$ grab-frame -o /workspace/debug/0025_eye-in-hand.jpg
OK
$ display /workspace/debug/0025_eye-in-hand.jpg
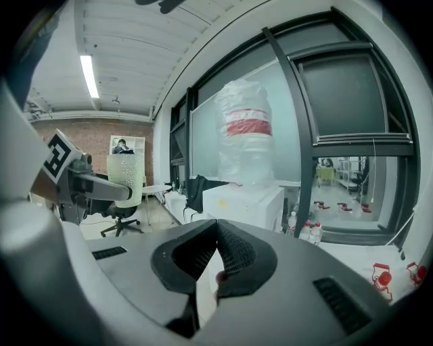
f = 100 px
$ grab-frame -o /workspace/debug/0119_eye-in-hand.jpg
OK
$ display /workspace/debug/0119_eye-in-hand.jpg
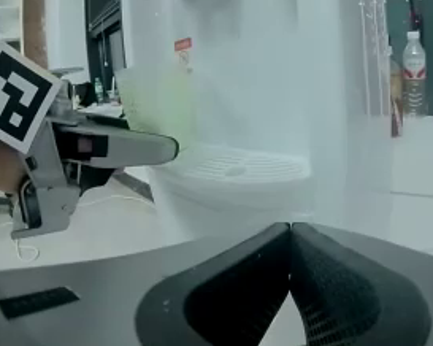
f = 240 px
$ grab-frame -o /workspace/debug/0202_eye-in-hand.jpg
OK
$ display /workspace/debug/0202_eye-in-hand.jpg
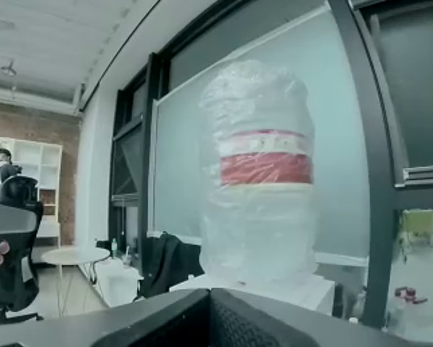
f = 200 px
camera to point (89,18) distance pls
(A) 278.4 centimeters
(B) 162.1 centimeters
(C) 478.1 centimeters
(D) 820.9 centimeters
(B)
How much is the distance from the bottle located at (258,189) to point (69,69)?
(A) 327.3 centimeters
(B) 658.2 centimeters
(A)
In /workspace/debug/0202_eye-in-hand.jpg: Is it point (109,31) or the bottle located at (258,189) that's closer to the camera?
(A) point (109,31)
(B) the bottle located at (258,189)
(B)
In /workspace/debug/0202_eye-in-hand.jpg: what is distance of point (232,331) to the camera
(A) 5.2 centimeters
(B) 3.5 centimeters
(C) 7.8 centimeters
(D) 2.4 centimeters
(C)
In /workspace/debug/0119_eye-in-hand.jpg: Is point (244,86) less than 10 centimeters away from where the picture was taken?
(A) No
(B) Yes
(A)
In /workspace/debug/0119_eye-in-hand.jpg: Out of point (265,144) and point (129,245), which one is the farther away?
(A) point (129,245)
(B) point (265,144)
(A)
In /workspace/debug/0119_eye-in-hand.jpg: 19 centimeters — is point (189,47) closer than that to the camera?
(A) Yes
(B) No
(B)
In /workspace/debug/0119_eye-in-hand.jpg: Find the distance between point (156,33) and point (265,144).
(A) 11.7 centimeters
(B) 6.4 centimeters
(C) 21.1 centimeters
(C)
